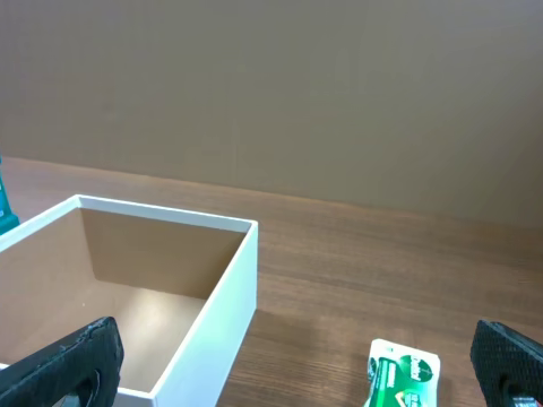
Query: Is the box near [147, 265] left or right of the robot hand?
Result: left
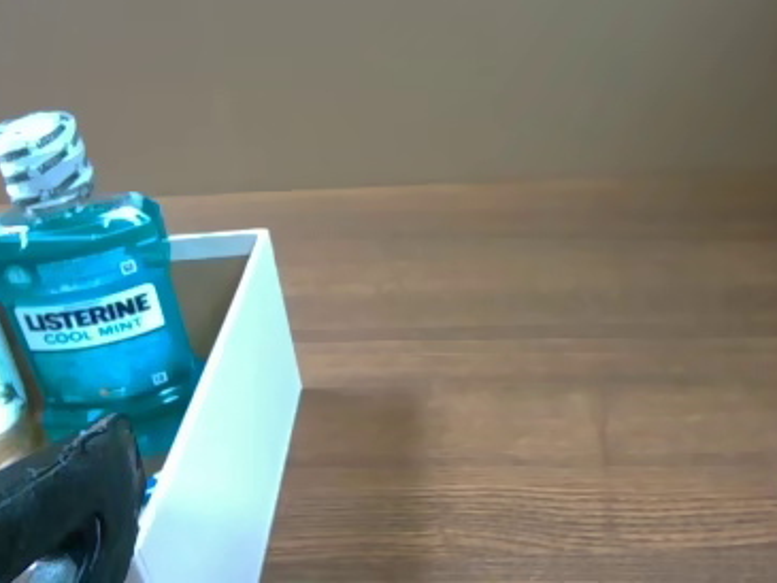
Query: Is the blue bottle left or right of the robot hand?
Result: left
